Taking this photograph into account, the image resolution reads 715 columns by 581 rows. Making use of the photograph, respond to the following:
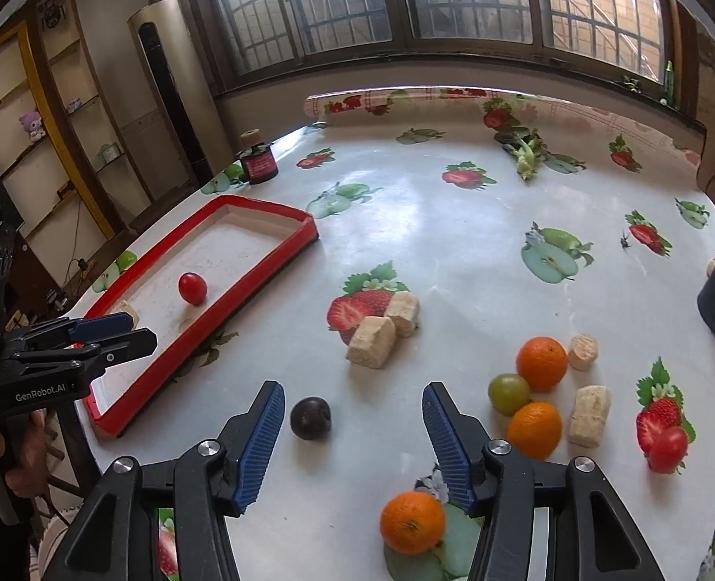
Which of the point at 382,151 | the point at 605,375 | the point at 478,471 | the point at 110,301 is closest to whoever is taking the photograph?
the point at 478,471

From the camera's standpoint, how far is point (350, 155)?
49.9 centimetres

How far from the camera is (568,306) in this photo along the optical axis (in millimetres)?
214

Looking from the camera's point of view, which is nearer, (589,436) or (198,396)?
(589,436)

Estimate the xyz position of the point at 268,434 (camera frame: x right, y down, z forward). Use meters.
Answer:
(-0.030, 0.049, 0.094)

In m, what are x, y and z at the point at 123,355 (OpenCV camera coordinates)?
(-0.143, 0.037, 0.145)

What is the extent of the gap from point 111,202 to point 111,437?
2.051 meters

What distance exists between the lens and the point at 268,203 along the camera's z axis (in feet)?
1.164

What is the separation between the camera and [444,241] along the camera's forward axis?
0.294 meters

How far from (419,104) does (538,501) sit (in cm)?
63.5

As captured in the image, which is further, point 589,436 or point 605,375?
point 605,375

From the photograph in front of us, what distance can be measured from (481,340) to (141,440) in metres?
0.292

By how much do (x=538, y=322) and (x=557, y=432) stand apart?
0.329 ft

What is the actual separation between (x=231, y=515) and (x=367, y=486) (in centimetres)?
12.1

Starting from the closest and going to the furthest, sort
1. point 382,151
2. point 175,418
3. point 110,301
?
point 175,418 < point 110,301 < point 382,151

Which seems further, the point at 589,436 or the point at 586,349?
the point at 586,349

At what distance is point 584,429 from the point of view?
130mm

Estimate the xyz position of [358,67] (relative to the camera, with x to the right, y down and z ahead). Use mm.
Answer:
(12, -1093, 1218)

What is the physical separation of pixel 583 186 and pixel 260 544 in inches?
20.98

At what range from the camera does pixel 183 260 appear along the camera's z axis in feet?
1.194

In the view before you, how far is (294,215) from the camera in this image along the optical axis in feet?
1.105

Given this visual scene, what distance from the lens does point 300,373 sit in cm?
22.0

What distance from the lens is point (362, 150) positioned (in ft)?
1.651
